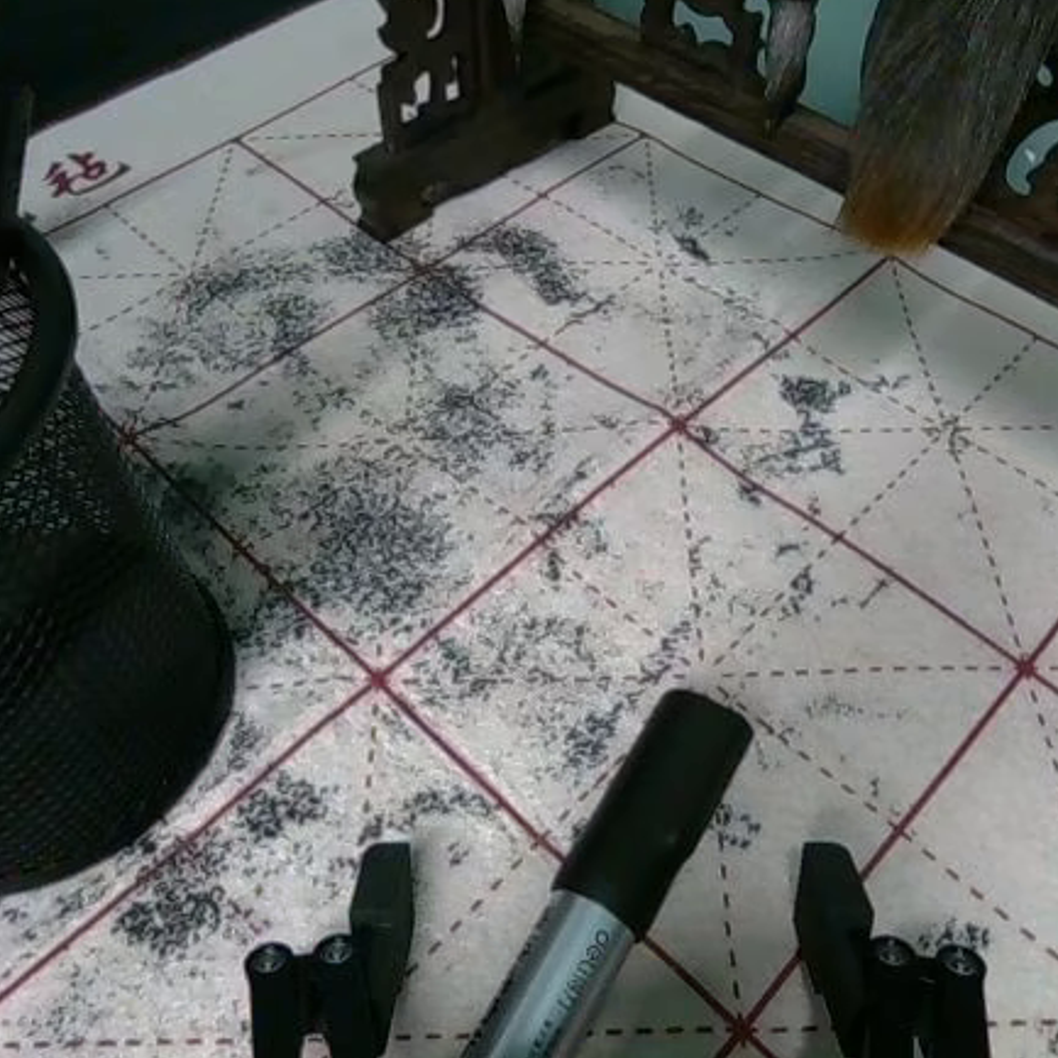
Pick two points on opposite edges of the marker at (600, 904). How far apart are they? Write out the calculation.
True size ≈ 1.8 cm
Edges: (557, 880), (646, 930)
Size in pixels = √((646 - 557)² + (930 - 880)²) = 102 px
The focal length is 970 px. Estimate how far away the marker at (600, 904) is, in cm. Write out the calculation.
Depth = focal length × true size / size in pixels = 970 × 1.8 / 102 = 17.1 cm
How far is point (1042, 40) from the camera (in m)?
0.160
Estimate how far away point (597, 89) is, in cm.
31.5
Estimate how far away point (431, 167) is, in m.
0.288
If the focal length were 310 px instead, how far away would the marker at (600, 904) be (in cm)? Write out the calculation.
Depth = focal length × true size / size in pixels = 310 × 1.8 / 102 = 5.5 cm
